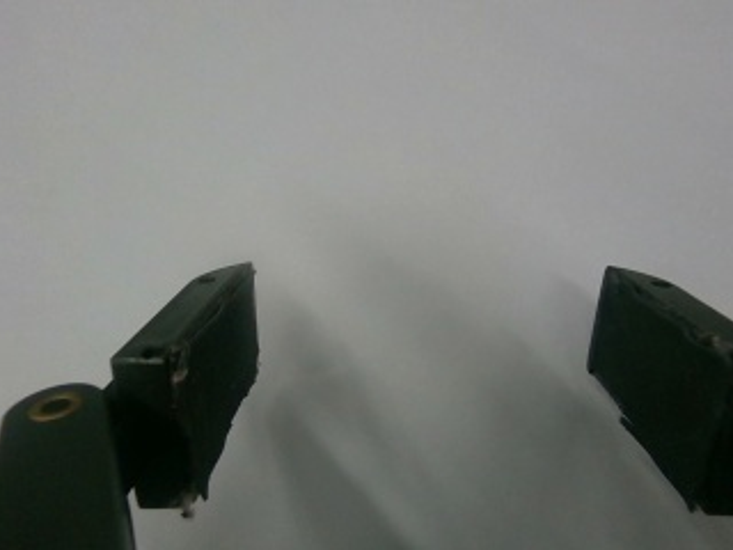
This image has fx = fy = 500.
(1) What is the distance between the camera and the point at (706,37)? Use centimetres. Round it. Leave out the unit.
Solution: 20
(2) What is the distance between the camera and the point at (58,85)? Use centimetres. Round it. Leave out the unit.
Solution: 19
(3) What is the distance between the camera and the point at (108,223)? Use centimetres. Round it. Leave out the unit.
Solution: 15
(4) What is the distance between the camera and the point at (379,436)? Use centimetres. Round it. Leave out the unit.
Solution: 12
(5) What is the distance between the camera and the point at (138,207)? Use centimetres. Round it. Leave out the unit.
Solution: 16
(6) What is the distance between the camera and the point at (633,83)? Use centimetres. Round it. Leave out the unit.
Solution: 18
